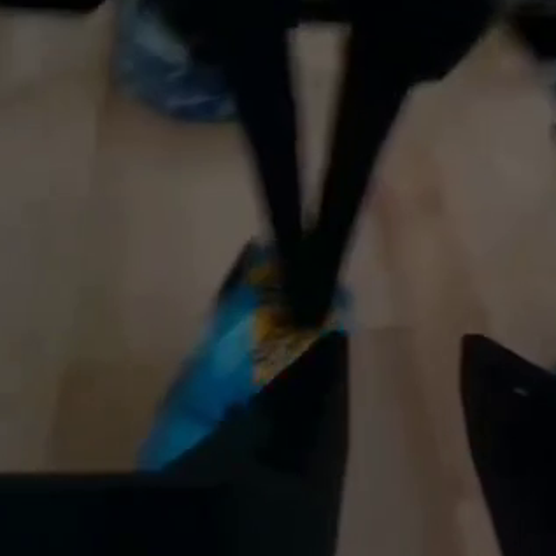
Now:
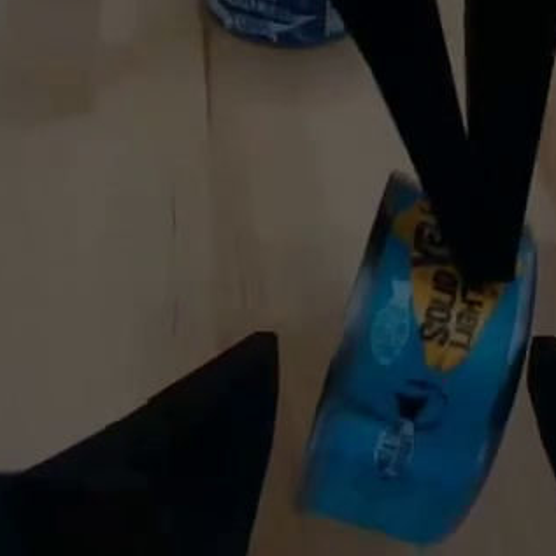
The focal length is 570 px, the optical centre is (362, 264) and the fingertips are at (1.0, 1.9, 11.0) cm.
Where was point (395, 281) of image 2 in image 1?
[241, 317]
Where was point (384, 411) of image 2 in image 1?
[213, 414]
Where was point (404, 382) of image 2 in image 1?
[232, 393]
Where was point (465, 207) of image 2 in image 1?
[300, 267]
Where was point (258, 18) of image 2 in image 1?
[158, 89]
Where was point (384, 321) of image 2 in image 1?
[226, 347]
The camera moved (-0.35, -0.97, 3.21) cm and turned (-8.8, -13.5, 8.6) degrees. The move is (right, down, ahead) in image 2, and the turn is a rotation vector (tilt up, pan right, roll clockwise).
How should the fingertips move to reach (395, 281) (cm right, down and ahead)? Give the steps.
Match in image 1: (241, 317)
Lens distortion: small
Without the rotation = (241, 317) rotated by (8.8, 13.5, -8.6) degrees = (380, 236)
Shift in y = 236 − 281 = -45 px
Pixels from centre = 236 − 264 = -28 px
Depth = (focal length × move down − pixels from centre × move ahead) / shift = (570 × (-0.97) − (-28) × 3.21) / (-45) = (-552.9 − (-89.88)) / (-45) = -463.02 / (-45) = 10.3 cm
Right of the camera = (x − centre x) × depth / focal length = (395 − 362) × 10.3 / 570 = 0.6 cm
Down from the camera = (y − centre y) × depth / focal length = (281 − 264) × 10.3 / 570 = 0.3 cm
Offset = (right, down, depth) − fingertips = (0.6, 0.3, 10.3) − (1.0, 1.9, 11.0) = (-0.4, -1.6, -0.7) cm
Between the fingers? maybe
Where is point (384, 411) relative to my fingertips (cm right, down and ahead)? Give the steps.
Match in image 1: (213, 414)
Lens distortion: small
Without the rotation = (213, 414) rotated by (8.8, 13.5, -8.6) degrees = (369, 330)
Shift in y = 330 − 411 = -81 px
Pixels from centre = 330 − 264 = 66 px
Depth = (focal length × move down − pixels from centre × move ahead) / shift = (570 × (-0.97) − 66 × 3.21) / (-81) = (-552.9 − 211.86) / (-81) = -764.76 / (-81) = 9.4 cm
Right of the camera = (x − centre x) × depth / focal length = (384 − 362) × 9.4 / 570 = 0.4 cm
Down from the camera = (y − centre y) × depth / focal length = (411 − 264) × 9.4 / 570 = 2.4 cm
Offset = (right, down, depth) − fingertips = (0.4, 2.4, 9.4) − (1.0, 1.9, 11.0) = (-0.6, 0.5, -1.6) cm
Between the fingers? yes
